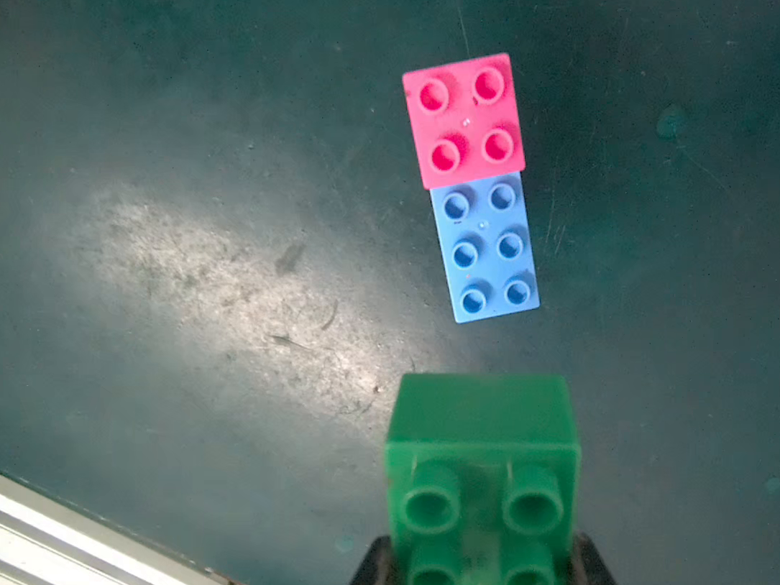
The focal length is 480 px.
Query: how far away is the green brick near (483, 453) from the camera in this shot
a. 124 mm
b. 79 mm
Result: b
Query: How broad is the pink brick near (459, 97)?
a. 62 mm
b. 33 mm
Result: b
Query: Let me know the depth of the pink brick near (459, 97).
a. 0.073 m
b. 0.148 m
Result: b
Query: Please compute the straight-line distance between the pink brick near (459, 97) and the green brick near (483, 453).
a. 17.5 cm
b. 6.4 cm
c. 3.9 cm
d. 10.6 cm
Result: d
